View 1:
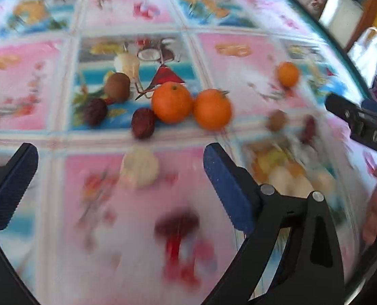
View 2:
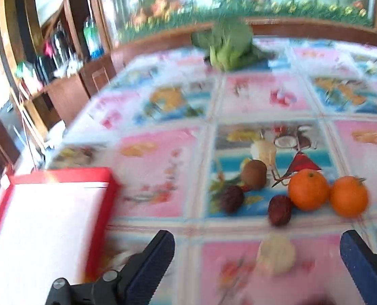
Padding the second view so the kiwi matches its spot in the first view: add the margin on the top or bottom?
bottom

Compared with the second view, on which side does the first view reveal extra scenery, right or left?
right

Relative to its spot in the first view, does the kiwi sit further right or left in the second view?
right

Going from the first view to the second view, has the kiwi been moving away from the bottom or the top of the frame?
the top

